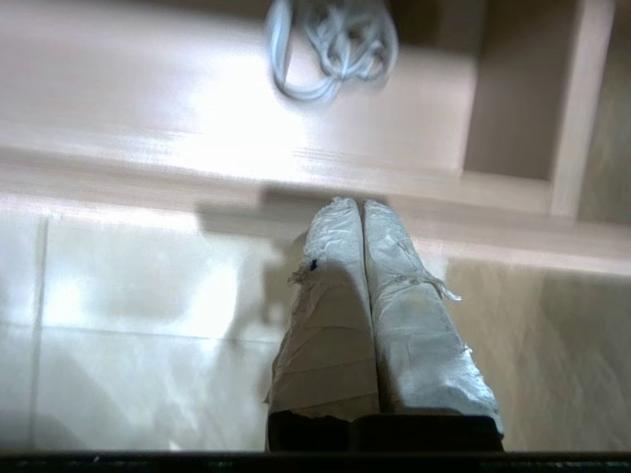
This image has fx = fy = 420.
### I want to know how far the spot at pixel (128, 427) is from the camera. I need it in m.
Approximately 0.597m.

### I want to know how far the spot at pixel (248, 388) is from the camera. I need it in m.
Approximately 0.613m.

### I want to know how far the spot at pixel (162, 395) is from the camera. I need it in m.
Approximately 0.598m.

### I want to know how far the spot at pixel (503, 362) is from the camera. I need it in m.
Approximately 0.467m.

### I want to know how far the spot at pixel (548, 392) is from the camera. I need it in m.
Approximately 0.392m.

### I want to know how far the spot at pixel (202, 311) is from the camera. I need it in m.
Approximately 0.590m.

